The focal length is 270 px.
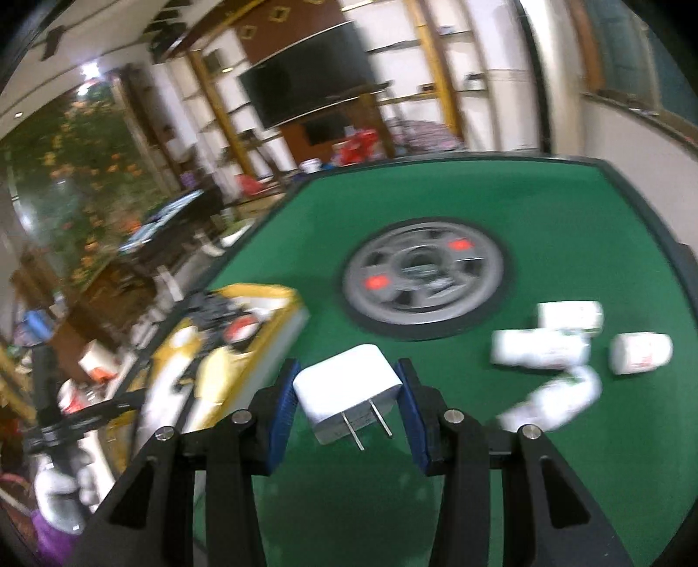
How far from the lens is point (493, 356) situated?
0.210 m

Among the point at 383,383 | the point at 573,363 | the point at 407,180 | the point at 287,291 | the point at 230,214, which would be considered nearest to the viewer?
the point at 383,383

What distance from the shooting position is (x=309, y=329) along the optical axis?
31.2cm

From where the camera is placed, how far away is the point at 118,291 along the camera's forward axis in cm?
173.5

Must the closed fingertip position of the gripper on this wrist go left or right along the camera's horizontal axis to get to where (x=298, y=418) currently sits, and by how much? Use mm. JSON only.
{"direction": "left", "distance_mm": 47}

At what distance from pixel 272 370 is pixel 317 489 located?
141 mm

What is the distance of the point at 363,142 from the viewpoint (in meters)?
1.856

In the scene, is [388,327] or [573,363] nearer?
[573,363]

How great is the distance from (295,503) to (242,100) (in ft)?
9.977

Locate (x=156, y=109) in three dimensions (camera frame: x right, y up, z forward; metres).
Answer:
(-2.464, 2.387, 2.165)

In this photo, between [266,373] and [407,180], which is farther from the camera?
[407,180]

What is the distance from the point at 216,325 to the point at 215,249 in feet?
6.311

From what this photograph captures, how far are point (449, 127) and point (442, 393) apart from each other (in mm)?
2157

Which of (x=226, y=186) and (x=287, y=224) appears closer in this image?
(x=287, y=224)

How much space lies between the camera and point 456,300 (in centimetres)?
27.0

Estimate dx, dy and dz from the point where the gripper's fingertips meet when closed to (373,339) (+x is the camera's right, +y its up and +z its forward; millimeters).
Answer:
(25, -11, 143)

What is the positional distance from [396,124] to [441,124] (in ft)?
1.649

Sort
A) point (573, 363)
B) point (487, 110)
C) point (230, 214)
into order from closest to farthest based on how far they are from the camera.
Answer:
point (573, 363) → point (487, 110) → point (230, 214)

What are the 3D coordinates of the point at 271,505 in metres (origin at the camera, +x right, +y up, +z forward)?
(-0.065, -0.181, 0.170)

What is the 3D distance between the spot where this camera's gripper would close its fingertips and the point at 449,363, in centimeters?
13.3

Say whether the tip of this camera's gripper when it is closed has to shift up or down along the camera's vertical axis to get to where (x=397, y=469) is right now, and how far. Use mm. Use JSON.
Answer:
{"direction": "down", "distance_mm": 98}

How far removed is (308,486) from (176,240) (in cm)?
180.4

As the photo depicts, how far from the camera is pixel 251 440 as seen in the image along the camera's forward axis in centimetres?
6.9

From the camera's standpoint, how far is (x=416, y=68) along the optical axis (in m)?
1.473

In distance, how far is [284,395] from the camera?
91 millimetres

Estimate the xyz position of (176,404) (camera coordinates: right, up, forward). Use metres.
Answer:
(-0.223, -0.143, 0.275)

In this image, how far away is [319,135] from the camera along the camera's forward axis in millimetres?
2167
